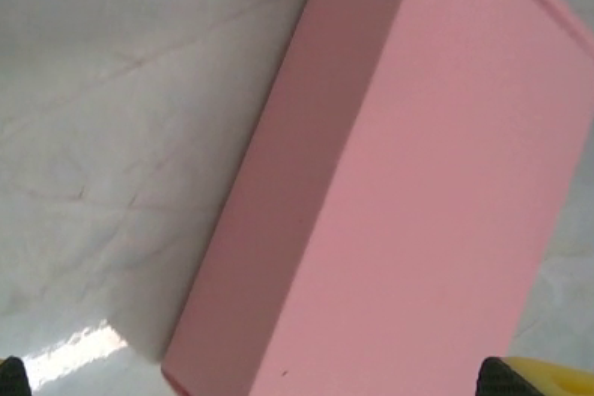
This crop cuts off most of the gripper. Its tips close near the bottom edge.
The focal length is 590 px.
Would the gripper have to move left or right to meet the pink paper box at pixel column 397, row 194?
right
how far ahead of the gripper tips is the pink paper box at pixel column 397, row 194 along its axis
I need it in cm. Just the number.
7
